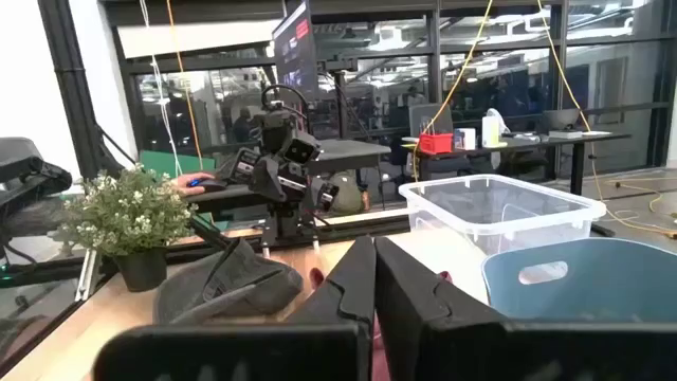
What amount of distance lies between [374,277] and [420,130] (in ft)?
9.067

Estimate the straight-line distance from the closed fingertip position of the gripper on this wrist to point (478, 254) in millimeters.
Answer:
324

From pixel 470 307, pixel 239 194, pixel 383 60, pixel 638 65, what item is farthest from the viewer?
pixel 638 65

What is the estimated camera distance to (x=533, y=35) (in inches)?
147.46

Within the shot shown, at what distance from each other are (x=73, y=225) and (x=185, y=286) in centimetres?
21.6

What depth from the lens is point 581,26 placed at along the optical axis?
12.487 feet

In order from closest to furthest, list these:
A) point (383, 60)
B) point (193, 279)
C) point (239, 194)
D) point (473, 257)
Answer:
1. point (473, 257)
2. point (193, 279)
3. point (239, 194)
4. point (383, 60)

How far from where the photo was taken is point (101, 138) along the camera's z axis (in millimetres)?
642

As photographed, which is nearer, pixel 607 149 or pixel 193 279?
pixel 193 279

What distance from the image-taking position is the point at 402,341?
73 millimetres

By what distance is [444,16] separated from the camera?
3.582 m

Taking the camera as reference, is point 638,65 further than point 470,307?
Yes

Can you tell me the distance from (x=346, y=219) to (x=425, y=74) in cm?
316.7

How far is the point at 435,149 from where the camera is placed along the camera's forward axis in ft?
7.759

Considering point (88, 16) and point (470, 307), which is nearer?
point (470, 307)

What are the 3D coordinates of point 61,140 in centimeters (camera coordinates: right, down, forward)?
(-185.7, -33.0, 222.1)

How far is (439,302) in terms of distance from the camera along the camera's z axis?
0.065m

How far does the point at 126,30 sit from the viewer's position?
3.067 m

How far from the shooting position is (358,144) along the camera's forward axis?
55.99 inches

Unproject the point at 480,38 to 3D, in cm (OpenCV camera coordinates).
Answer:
(146.6, -163.9, 367.1)

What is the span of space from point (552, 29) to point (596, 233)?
240.2 centimetres

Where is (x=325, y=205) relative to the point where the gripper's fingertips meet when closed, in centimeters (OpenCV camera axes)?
(-4.6, 0.9, 51.6)

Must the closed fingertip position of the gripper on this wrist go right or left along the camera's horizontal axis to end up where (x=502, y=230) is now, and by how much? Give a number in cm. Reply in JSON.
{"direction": "right", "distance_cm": 16.3}

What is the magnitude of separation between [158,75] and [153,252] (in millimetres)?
3195

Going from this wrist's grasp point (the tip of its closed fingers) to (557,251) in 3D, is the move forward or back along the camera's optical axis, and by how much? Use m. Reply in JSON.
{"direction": "forward", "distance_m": 0.267}

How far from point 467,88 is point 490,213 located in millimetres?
3489

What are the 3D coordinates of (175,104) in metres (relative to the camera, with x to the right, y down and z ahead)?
(-1.640, -0.834, 3.288)
